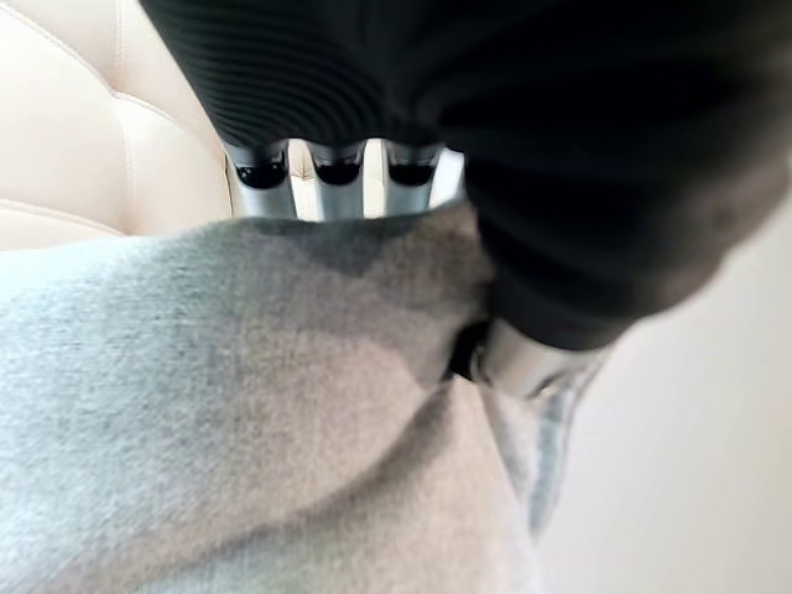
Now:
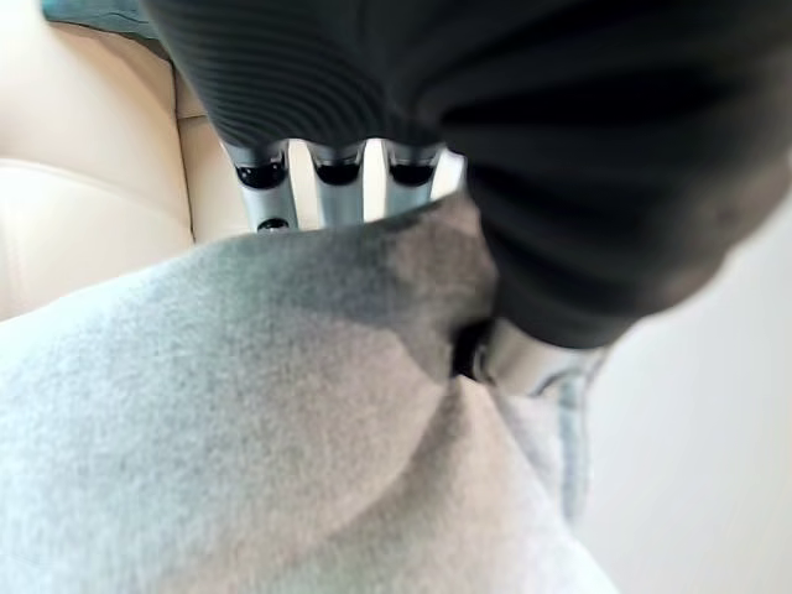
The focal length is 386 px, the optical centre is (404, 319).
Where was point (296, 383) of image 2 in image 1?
moved
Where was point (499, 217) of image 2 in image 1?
on the gripper
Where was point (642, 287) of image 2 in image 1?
on the gripper
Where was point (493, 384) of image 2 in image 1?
moved
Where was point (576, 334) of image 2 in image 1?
on the gripper
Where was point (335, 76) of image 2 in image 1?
on the gripper
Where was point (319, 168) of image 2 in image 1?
on the gripper
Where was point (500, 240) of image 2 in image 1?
on the gripper
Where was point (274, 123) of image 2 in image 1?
on the gripper
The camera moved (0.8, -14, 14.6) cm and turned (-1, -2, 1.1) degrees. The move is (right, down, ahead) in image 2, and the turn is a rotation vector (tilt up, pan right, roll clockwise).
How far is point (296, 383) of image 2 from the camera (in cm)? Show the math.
Same point in image 1: it moved, so can't triangulate
Depth by eye ≈ 9.3 cm
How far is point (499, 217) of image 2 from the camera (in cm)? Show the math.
Same point in image 1: it moves with the camera, so can't triangulate
Depth by eye ≈ 6.5 cm
